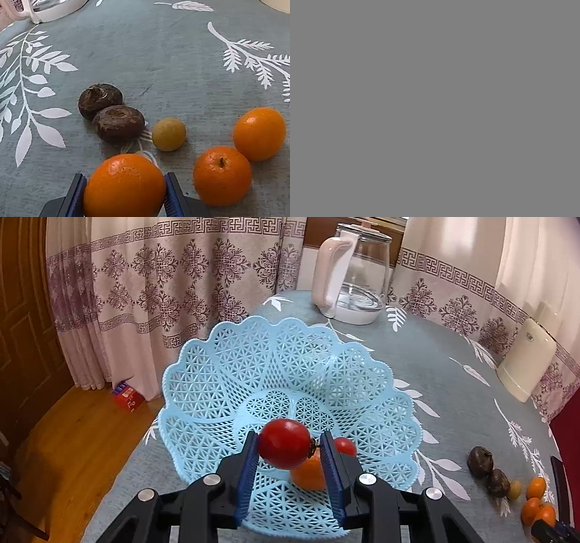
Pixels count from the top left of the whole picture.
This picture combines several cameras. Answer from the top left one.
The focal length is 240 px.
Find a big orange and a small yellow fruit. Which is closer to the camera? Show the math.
Big orange: at (124, 195), depth ≈ 9.6 cm
Small yellow fruit: at (169, 134), depth ≈ 17.7 cm
Depths: 9.6 < 17.7
Closer: big orange
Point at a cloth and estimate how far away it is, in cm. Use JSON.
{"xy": [166, 49], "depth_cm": 28.6}
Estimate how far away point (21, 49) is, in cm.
39.0
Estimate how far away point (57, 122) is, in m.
0.242
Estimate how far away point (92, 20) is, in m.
0.392
